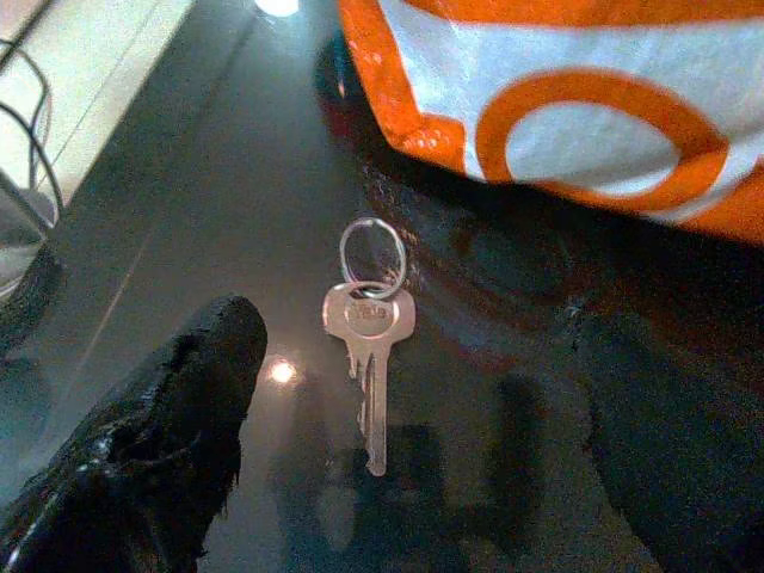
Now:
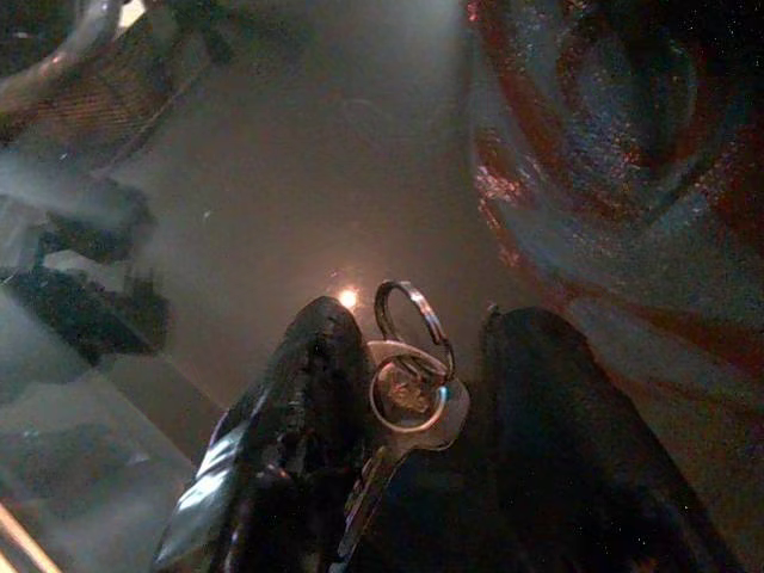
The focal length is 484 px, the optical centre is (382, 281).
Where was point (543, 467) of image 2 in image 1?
on the gripper
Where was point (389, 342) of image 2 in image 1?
on the gripper
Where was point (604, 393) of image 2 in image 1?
on the gripper
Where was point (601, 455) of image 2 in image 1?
on the gripper
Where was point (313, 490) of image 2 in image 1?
on the gripper
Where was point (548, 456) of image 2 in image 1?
on the gripper
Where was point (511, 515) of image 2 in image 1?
on the gripper
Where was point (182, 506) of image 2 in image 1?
on the gripper
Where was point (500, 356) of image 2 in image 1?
on the gripper
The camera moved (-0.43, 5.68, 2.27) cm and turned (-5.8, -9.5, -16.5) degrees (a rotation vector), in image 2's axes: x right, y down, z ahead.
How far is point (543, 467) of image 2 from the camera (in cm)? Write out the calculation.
Same point in image 1: it moves with the camera, so can't triangulate
Estimated depth ~ 6.9 cm
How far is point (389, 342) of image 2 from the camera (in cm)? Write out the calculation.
Same point in image 1: it moves with the camera, so can't triangulate
Estimated depth ~ 10.5 cm
